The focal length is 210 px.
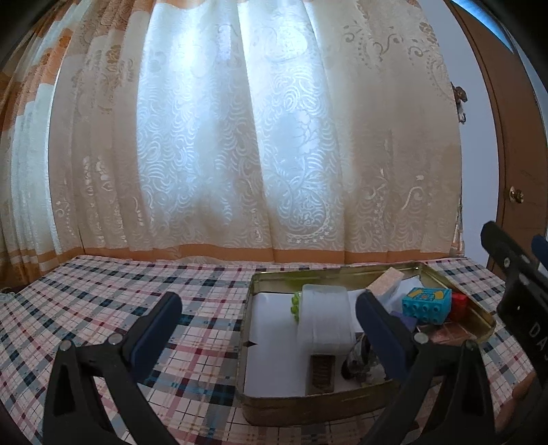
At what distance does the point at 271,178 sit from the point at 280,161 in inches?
1.42

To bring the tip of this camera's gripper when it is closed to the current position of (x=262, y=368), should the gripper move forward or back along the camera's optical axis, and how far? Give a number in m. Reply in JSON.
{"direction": "forward", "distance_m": 0.048}

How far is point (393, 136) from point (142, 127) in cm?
50.6

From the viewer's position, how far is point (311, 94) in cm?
30.7

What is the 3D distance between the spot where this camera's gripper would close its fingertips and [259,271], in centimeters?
27.9

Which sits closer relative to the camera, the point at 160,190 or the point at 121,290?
the point at 121,290

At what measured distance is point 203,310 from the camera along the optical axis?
287mm

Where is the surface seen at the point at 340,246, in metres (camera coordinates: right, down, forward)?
(0.149, 0.026, 0.411)

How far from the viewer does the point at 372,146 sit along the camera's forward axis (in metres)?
0.340

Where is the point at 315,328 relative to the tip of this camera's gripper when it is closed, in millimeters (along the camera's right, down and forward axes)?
(45, 54, 51)

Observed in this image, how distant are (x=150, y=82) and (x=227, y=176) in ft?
0.966

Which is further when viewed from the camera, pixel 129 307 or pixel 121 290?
pixel 121 290

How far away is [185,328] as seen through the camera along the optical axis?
9.65 inches

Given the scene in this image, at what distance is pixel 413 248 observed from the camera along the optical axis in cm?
39.1

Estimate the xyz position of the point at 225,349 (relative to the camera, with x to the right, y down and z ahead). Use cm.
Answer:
(-4.9, 13.3, 21.4)

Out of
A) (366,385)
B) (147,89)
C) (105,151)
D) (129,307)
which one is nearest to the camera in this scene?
(366,385)

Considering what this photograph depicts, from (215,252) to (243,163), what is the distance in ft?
0.662

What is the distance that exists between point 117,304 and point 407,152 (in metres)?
0.604

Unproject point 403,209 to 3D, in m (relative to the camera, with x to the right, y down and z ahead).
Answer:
(0.281, -0.052, 0.366)

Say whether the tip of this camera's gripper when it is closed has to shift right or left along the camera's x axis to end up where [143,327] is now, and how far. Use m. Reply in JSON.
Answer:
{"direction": "left", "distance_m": 0.051}

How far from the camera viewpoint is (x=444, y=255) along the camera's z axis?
392 millimetres

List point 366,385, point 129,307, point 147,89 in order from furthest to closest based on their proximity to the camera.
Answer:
point 147,89
point 129,307
point 366,385

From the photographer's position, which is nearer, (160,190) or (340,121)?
(340,121)

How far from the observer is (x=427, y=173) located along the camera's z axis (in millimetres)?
329

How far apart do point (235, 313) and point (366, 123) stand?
0.402 m

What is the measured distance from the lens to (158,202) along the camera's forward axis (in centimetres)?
40.7

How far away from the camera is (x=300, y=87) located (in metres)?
0.305
